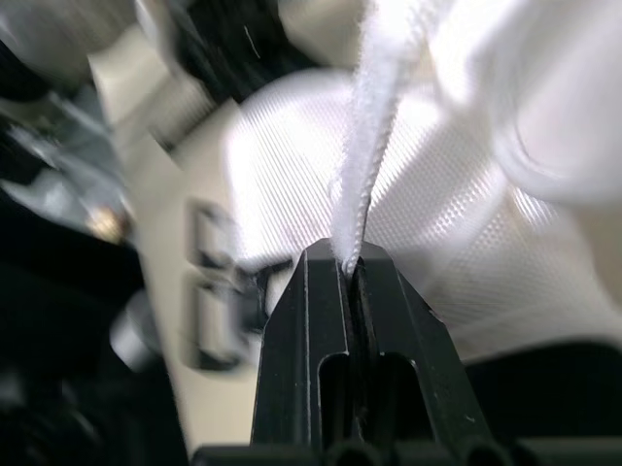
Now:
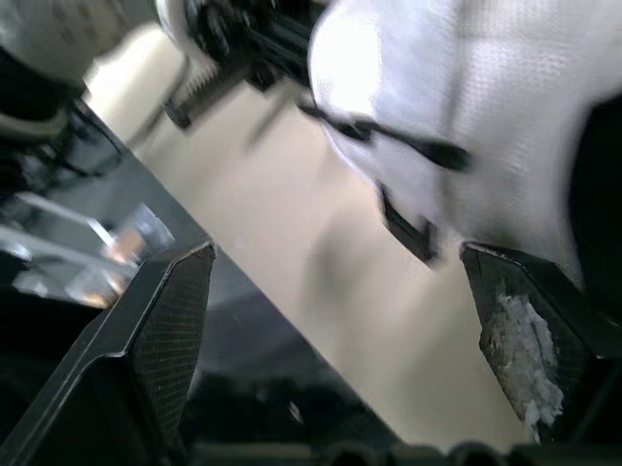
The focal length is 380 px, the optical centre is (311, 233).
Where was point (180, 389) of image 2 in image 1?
on the gripper
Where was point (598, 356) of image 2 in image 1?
on the gripper
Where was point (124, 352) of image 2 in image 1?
on the gripper
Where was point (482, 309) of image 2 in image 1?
on the gripper
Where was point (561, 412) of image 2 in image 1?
on the gripper
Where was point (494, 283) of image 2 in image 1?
on the gripper
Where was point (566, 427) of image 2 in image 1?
on the gripper
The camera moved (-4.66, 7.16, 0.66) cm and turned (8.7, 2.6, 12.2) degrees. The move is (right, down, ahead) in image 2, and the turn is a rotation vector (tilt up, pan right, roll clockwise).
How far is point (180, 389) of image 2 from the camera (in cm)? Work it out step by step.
Match in image 1: it moves with the camera, so can't triangulate
Estimated depth ≈ 7.4 cm
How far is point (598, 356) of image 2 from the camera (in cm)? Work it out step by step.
Match in image 1: it moves with the camera, so can't triangulate
Estimated depth ≈ 5.5 cm
